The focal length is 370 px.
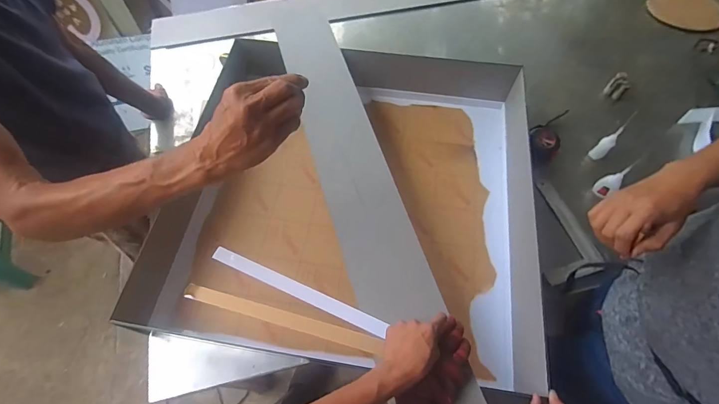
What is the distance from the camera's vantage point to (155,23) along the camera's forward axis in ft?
4.014

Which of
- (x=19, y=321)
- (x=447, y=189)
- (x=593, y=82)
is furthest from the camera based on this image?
(x=19, y=321)

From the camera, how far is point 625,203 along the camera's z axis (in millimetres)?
520

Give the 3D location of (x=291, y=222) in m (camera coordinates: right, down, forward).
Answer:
(-0.168, 0.051, 0.906)

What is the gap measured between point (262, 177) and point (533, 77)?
829 mm

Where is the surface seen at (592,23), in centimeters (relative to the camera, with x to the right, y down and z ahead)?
(69.8, -53.5, 114.3)

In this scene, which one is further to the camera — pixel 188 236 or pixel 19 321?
pixel 19 321

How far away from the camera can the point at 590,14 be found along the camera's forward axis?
1.157 metres

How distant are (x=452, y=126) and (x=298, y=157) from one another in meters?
0.433

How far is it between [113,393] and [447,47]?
1705 millimetres

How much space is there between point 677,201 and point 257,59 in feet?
2.986

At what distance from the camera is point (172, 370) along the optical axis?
0.737m

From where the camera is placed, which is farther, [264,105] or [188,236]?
[188,236]

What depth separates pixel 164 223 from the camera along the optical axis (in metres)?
0.752

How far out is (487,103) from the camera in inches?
43.37

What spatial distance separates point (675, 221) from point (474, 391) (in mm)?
373

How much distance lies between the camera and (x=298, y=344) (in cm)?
78.4

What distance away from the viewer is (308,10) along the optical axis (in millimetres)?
1289

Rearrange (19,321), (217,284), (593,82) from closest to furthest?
(217,284), (593,82), (19,321)

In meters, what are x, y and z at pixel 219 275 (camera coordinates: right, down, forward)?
(-0.322, 0.168, 0.831)

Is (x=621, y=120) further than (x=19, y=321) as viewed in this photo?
No

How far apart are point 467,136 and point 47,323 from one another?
172.0 centimetres

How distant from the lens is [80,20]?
5.474ft
